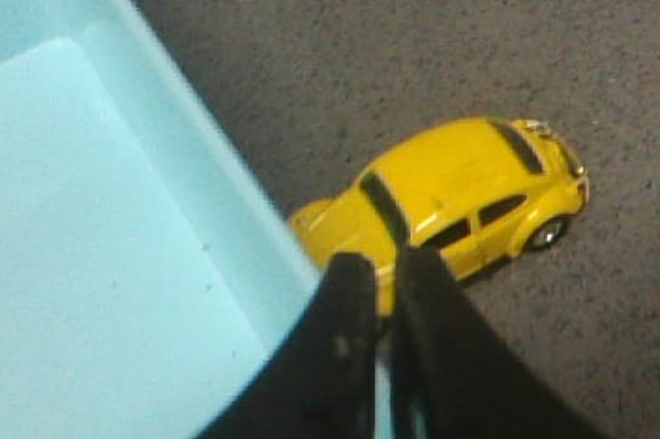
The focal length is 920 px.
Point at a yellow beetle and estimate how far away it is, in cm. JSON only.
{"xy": [486, 192], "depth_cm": 28.8}
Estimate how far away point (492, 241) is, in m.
0.293
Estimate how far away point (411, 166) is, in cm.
29.8
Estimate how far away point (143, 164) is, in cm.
33.5
